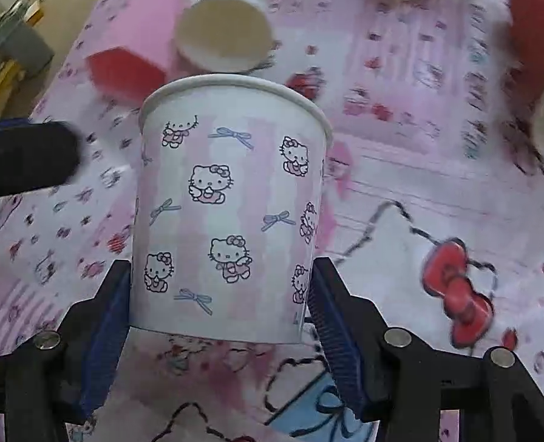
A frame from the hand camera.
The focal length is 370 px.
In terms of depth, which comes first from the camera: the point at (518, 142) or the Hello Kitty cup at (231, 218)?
The Hello Kitty cup at (231, 218), I think.
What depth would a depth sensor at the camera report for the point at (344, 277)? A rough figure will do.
I'd say 19 cm.
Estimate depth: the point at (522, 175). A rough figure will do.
It's about 19 cm away.
